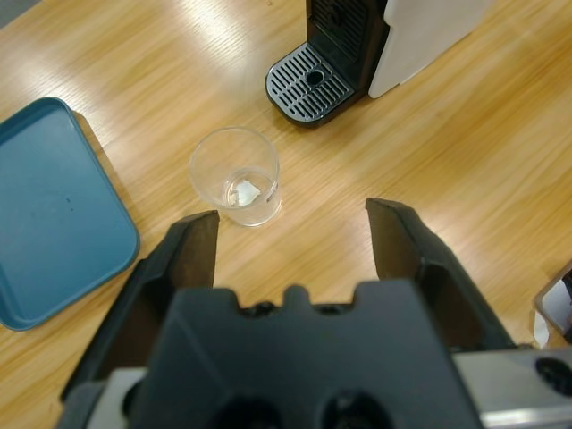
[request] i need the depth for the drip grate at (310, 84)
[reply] About 11.2 inches.
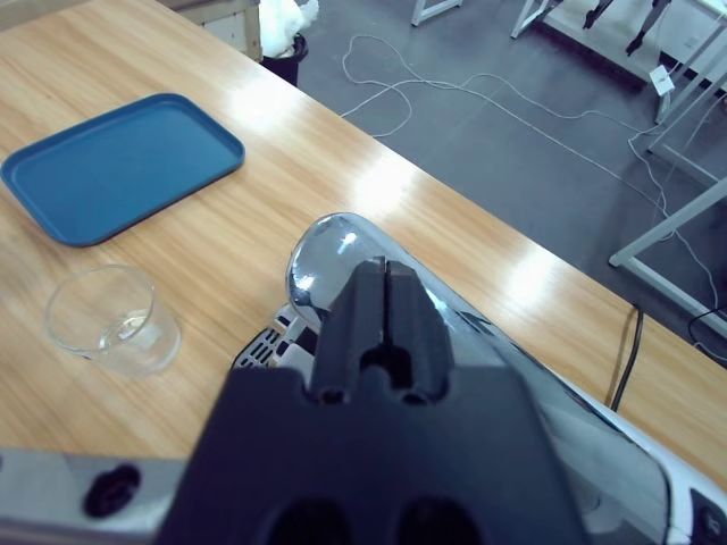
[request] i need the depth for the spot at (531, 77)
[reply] About 89.8 inches.
